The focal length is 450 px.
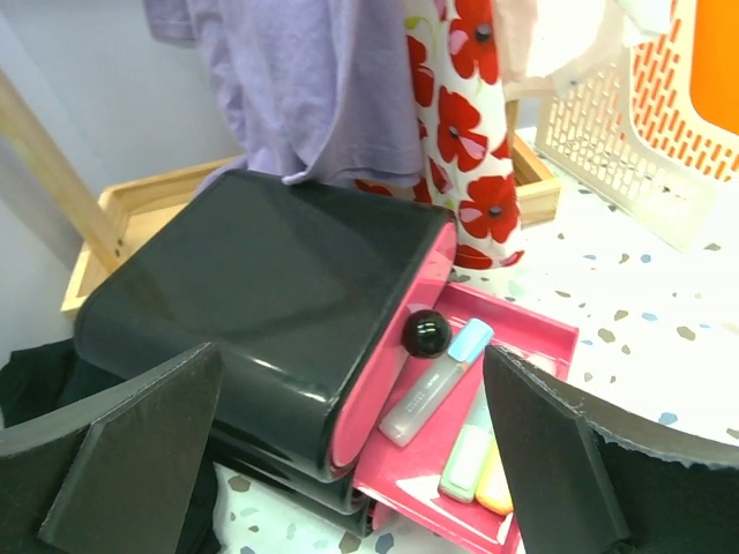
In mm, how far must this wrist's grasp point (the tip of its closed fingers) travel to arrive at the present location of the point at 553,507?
75

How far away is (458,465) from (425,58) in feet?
0.934

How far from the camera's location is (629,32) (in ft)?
0.918

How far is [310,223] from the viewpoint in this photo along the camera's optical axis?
1.013ft

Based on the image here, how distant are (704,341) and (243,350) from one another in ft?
1.342

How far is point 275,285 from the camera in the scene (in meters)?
0.273

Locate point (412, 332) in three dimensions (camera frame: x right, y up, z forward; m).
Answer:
(0.021, -0.030, 0.262)

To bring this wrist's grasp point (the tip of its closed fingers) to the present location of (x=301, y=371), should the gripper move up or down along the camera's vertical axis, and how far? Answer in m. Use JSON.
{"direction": "down", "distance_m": 0.022}

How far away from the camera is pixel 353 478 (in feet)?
0.856

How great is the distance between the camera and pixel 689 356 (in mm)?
401

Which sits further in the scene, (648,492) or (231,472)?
(231,472)

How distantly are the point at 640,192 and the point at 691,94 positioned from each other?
11.9cm

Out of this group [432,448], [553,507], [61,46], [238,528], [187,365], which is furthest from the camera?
[61,46]

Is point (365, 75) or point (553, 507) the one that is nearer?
point (553, 507)

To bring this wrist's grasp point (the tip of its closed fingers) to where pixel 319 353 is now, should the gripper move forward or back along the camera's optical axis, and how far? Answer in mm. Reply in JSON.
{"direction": "forward", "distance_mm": 87}

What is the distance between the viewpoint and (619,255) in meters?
0.491

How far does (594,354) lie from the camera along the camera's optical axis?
414 millimetres

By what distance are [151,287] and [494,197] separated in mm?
243

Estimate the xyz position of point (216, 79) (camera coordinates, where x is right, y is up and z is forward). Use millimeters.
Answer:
(-181, 228, 504)

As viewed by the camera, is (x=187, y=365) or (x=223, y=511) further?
(x=223, y=511)

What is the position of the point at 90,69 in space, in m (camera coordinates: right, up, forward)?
(-0.362, 0.267, 0.562)

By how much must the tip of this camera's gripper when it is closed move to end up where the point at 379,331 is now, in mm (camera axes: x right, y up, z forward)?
(9, -3, 94)

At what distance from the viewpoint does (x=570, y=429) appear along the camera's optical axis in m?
0.085

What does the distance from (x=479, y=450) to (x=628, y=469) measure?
0.235 metres

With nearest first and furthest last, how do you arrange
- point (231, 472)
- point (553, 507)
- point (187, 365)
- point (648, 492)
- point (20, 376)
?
point (648, 492)
point (553, 507)
point (187, 365)
point (231, 472)
point (20, 376)

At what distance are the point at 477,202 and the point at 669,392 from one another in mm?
237

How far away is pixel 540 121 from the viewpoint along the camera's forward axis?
0.608 meters
